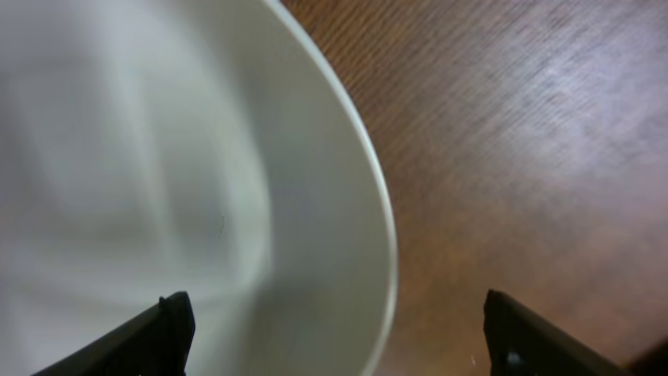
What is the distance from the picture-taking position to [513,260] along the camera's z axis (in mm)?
155

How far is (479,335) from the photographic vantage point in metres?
0.17

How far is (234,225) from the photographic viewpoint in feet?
0.46

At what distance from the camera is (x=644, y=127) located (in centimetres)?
13.4

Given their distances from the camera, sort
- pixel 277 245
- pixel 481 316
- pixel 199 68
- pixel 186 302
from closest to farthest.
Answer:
1. pixel 186 302
2. pixel 199 68
3. pixel 277 245
4. pixel 481 316

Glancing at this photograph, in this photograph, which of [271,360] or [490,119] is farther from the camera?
[271,360]

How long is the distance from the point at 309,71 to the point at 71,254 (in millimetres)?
125

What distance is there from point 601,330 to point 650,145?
0.10 metres

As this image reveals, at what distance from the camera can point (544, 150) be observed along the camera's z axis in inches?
5.34

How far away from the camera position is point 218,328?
0.516 feet

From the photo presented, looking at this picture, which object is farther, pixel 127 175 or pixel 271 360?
pixel 271 360

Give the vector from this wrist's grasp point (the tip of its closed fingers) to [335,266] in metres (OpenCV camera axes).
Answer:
(0.002, -0.001, 0.049)

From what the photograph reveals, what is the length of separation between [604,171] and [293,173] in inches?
5.09

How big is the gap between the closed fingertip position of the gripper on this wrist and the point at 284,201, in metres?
0.05

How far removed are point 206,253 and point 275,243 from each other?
3.0 centimetres

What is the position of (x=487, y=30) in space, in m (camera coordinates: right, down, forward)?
(0.055, -0.055, 0.118)

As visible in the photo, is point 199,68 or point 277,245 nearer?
point 199,68

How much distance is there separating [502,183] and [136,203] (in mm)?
150

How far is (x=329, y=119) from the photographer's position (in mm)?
124

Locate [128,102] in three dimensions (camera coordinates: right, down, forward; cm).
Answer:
(-7.3, -3.0, 12.1)

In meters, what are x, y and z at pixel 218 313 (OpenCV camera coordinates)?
(-0.052, 0.058, 0.155)

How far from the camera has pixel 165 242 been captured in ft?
0.47

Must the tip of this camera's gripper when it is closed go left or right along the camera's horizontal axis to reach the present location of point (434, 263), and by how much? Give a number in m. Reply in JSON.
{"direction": "right", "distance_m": 0.047}

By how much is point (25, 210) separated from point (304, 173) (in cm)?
11.2

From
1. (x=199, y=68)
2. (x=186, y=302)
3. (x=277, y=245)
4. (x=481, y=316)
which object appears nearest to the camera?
(x=186, y=302)

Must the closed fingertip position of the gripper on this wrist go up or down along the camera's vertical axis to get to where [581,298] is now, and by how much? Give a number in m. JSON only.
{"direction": "down", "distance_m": 0.020}

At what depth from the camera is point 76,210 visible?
5.30 inches
